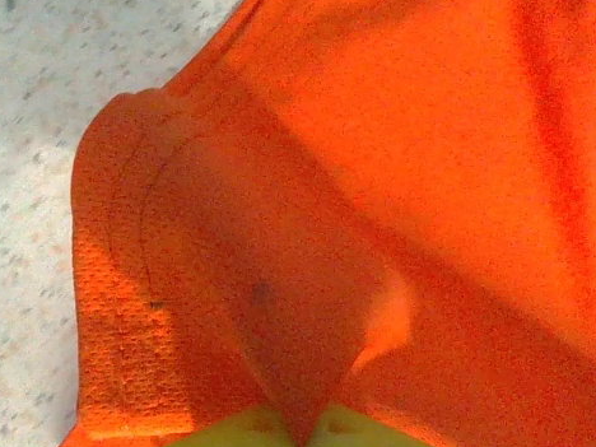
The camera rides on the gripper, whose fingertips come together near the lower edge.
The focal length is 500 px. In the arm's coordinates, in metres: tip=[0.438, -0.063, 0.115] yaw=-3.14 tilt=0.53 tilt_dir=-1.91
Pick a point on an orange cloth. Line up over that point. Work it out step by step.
Orange cloth: at (408, 203)
Where the gripper would land: (251, 340)
Offset right in the picture ~ 0.063 m
Offset up in the picture ~ 0.054 m
Picture right, in the arm's axes = (cos(yaw), sin(yaw)) = (cos(-3.14), sin(-3.14)) = (-1.000, -0.002)
Picture up, in the arm's axes = (-sin(yaw), cos(yaw)) = (0.002, -1.000)
Move = offset right * picture right + offset up * picture up = 0.063 * (-1.000, -0.002) + 0.054 * (0.002, -1.000) = (-0.063, -0.054) m
New position = tip + move = (0.438, -0.063) + (-0.063, -0.054) = (0.375, -0.117) m
Distance to move = sqrt((-0.063)**2 + (-0.054)**2) = 0.083 m
Lined up already (within 0.02 m)? 0.083 >= 0.02, so no
